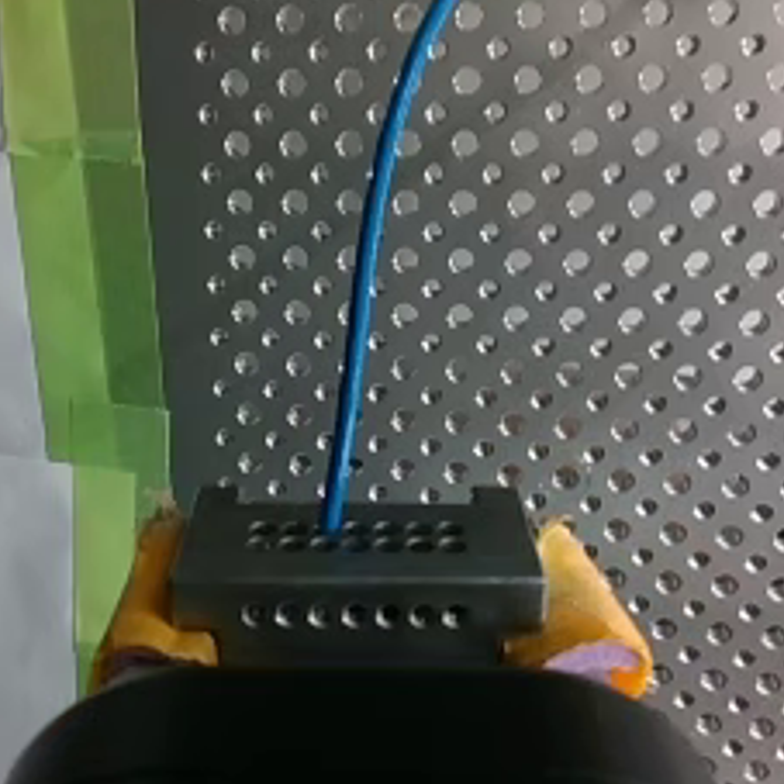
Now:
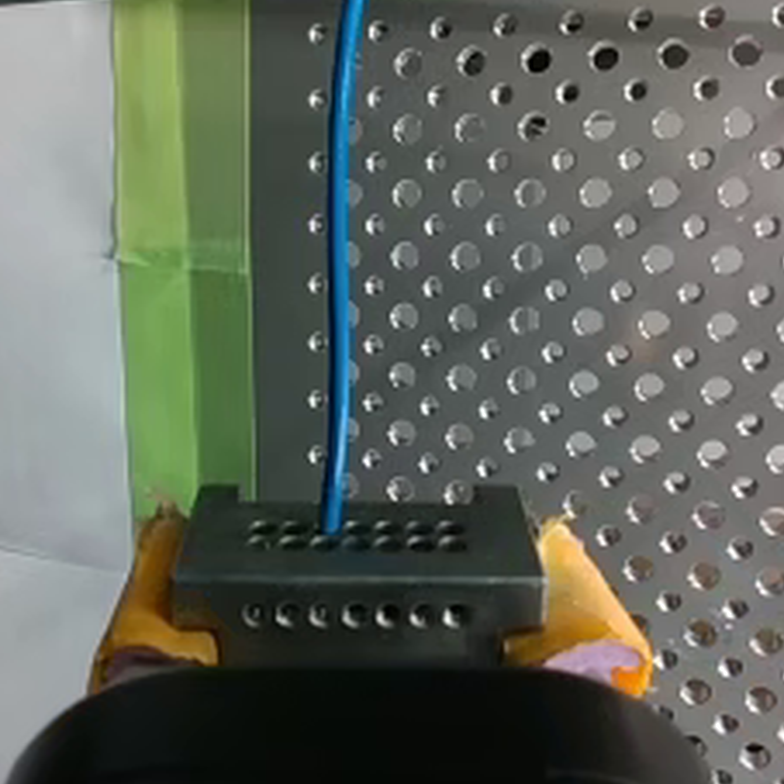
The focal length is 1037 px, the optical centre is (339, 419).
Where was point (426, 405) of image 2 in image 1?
[319, 285]
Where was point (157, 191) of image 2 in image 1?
[44, 83]
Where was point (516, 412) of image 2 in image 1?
[400, 290]
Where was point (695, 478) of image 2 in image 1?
[560, 342]
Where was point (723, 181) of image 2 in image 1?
[580, 68]
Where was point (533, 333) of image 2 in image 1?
[414, 214]
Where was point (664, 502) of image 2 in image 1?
[534, 365]
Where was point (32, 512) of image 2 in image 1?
out of view
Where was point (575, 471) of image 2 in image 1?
[455, 341]
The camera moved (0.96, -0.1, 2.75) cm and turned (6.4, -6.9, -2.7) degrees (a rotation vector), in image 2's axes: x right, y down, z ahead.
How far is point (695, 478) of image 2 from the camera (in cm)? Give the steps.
Match in image 1: (560, 342)
Lens distortion: small
Without the rotation = (560, 342) rotated by (-6.4, 6.9, 2.7) degrees = (695, 471)
Shift in y = 471 - 478 = -7 px, too small to triangulate
Estimated depth ≈ 33.1 cm
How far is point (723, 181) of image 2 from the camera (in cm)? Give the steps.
Match in image 1: (580, 68)
Lens distortion: small
Without the rotation = (580, 68) rotated by (-6.4, 6.9, 2.7) degrees = (720, 197)
Shift in y = 197 - 181 = 16 px
Pixels from centre = 197 - 419 = -222 px
Depth = (focal length · move down - pixels from centre · move ahead) / shift = (1037 · (-0.1) - (-222) · 2.75) / 16 = (-103.7 - (-610.5)) / 16 = 506.8 / 16 = 31.7 cm
